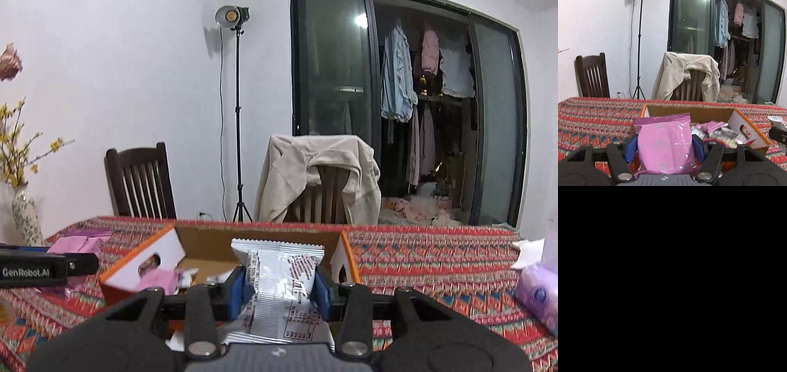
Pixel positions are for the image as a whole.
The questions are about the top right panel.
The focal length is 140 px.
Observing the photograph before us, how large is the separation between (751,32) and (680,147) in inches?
129.01

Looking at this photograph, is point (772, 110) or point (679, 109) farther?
point (772, 110)

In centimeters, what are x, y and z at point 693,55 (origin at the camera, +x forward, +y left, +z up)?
(118.1, -18.7, 33.6)

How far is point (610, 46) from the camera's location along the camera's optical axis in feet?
3.835

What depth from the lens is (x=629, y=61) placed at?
1.683 metres

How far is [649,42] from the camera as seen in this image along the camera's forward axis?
5.607ft

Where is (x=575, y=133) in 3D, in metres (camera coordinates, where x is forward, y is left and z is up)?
(0.342, 0.313, -0.124)

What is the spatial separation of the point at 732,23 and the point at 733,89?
176.3cm

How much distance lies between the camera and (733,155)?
0.287ft

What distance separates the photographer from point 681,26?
186.5cm

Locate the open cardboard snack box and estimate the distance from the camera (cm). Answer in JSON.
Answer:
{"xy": [748, 127], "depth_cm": 36.4}

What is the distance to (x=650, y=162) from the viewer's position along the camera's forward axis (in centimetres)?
10.8

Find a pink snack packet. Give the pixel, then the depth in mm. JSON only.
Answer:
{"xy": [664, 144], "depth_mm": 125}

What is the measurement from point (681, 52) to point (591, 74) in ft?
4.695

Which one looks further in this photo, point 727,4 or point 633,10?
point 727,4

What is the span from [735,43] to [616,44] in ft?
10.016

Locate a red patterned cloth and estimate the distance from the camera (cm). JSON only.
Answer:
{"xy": [584, 120], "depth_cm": 42.4}

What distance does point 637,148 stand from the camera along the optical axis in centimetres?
11.9

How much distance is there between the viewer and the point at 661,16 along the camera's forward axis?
1.662 meters

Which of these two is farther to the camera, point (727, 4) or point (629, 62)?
point (727, 4)
